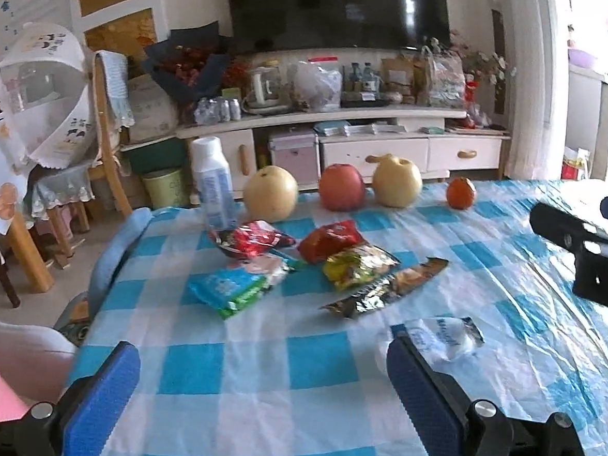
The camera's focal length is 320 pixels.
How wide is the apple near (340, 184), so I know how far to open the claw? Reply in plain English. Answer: Just about 69 millimetres.
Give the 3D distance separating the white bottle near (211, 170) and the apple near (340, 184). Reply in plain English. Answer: Estimated: 186 millimetres.
